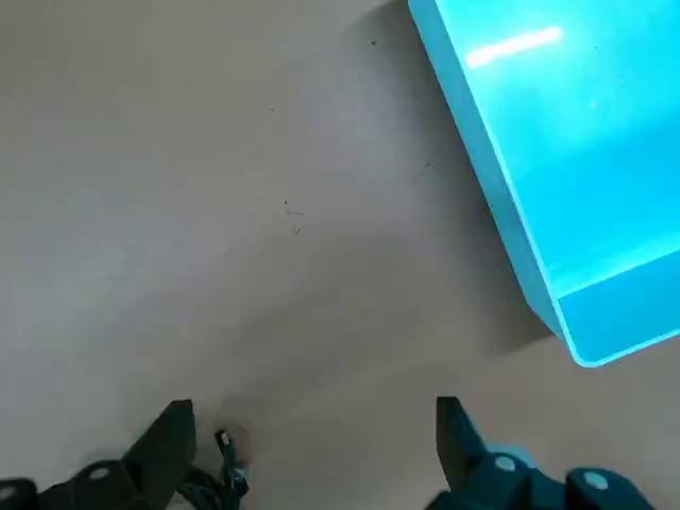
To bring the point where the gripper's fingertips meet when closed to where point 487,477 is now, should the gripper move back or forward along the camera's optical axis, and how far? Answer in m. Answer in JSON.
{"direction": "back", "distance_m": 0.064}

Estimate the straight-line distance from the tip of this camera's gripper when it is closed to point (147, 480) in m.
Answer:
0.06

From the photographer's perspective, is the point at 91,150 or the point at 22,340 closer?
the point at 91,150

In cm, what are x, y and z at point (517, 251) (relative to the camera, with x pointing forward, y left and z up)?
(32.2, -13.8, 0.4)

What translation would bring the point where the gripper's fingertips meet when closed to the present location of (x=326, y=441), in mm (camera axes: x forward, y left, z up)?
(262, 6, -134)

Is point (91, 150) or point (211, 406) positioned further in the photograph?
point (211, 406)

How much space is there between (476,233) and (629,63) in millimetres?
183

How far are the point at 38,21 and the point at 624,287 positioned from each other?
547mm

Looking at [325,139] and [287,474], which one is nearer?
[325,139]

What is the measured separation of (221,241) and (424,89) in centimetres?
22.4

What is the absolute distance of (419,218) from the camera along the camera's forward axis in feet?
1.21

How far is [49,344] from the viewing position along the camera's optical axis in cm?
40.6

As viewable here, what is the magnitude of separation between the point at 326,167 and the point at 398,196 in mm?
69

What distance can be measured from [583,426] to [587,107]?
0.989 ft

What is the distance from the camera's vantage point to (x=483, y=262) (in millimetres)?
375

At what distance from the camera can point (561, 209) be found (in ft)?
1.19

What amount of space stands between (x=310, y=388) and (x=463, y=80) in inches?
11.92

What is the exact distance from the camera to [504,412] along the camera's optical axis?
0.40 m

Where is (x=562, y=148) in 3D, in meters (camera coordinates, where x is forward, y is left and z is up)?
(0.352, -0.190, 0.094)

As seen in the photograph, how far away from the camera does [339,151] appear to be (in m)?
0.36

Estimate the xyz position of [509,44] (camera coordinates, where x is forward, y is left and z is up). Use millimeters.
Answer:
(337, -139, 176)

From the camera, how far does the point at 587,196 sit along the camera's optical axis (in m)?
0.36

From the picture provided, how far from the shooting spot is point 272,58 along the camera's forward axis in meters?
0.35

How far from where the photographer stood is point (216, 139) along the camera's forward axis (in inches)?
14.24

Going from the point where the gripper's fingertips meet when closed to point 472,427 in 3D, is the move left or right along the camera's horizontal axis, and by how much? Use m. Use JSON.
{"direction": "right", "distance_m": 0.045}
